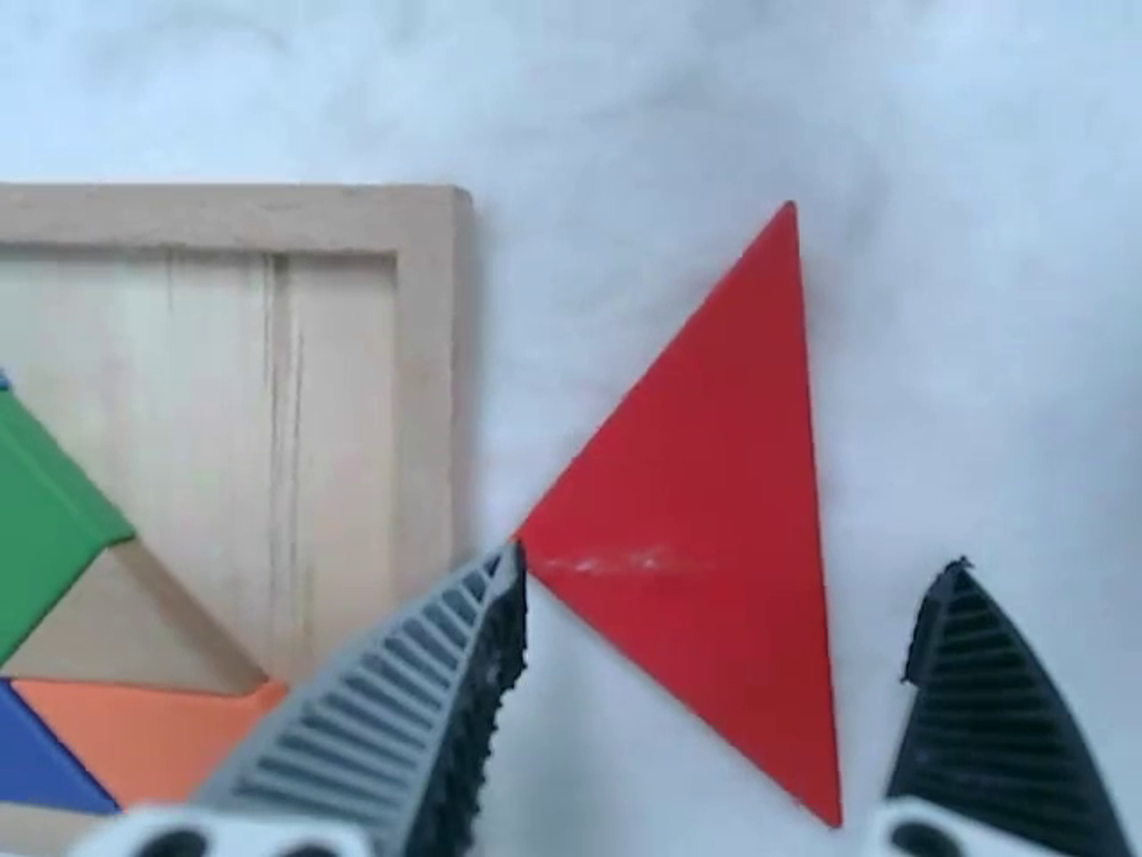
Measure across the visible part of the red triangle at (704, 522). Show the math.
Real size ≈ 4.5 cm
Edge pixels: (520, 537), (815, 514)
Size in pixels = √((815 - 520)² + (537 - 514)²) = 296 px
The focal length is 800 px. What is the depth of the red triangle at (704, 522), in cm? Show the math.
Distance from the camera = focal length · real size / size in pixels = 800 · 4.5 / 296 = 12.2 cm
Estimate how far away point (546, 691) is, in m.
0.137
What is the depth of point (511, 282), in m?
0.131
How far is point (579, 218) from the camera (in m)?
0.128
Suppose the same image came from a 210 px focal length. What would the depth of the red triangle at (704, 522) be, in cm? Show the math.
Distance from the camera = focal length · real size / size in pixels = 210 · 4.5 / 296 = 3.2 cm
